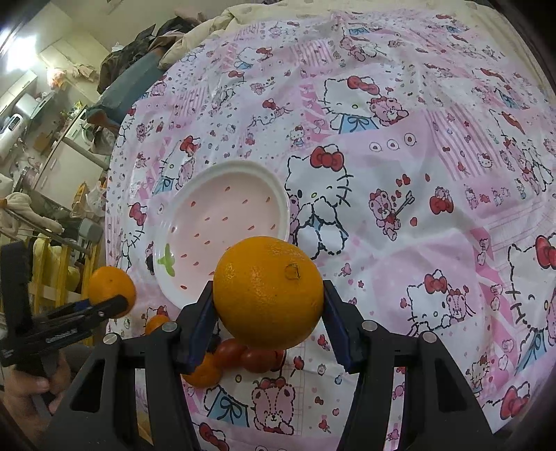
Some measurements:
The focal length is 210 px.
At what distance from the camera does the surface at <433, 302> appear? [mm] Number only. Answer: 134
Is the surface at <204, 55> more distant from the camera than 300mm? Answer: Yes
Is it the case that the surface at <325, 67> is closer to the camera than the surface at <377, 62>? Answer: No
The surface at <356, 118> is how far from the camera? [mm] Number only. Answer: 235
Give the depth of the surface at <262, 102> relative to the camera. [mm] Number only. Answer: 331
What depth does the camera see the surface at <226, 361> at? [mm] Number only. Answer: 182
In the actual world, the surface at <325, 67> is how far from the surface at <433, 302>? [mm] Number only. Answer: 396
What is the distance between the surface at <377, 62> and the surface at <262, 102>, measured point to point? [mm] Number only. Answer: 221
